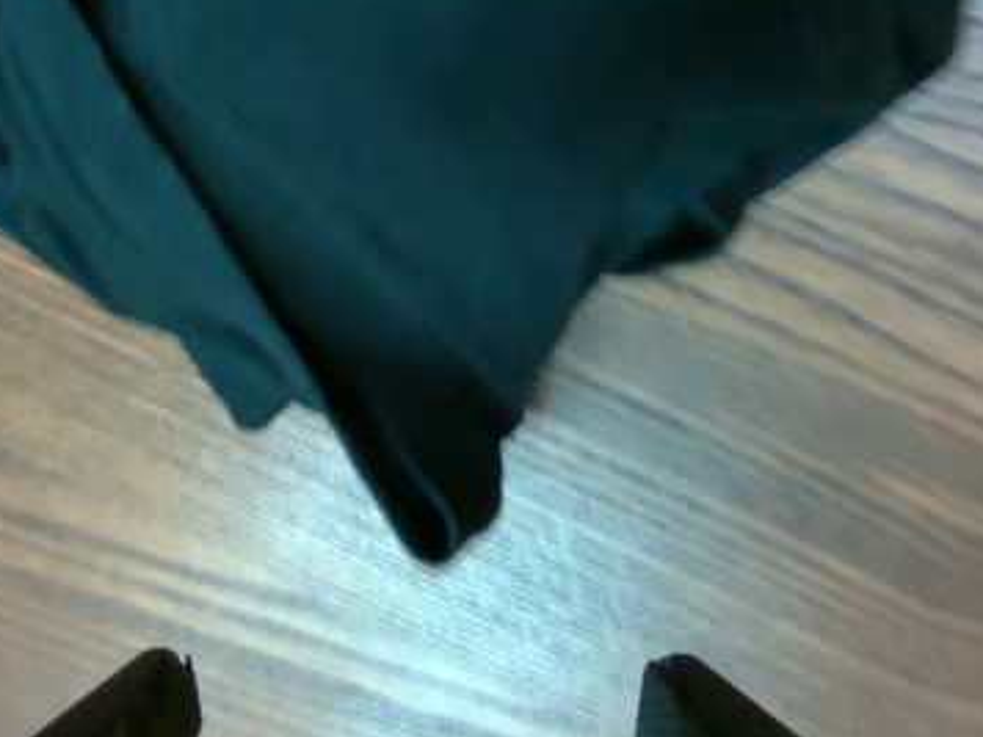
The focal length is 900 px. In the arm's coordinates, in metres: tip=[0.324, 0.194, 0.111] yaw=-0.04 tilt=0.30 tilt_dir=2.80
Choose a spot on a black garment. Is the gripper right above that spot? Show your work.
Black garment: pixel (341, 109)
Spot straight below the gripper: (566, 355)
Offset right in the image ≈ -0.052 m
Offset up in the image ≈ 0.053 m
Image right, in the arm's axes = (cos(yaw), sin(yaw)) = (cos(-0.04), sin(-0.04)) = (0.999, -0.040)
Image up, in the arm's axes = (-sin(yaw), cos(yaw)) = (0.040, 0.999)
Move = offset right · image right + offset up · image up = -0.052 · (0.999, -0.040) + 0.053 · (0.040, 0.999) = (-0.050, 0.055) m
New position = tip + move = (0.324, 0.194) + (-0.050, 0.055) = (0.274, 0.249) m
Distance to move = √((-0.050)² + 0.055²) = 0.074 m
Lined up (within 0.02 m)? 0.074 ≥ 0.02, so no
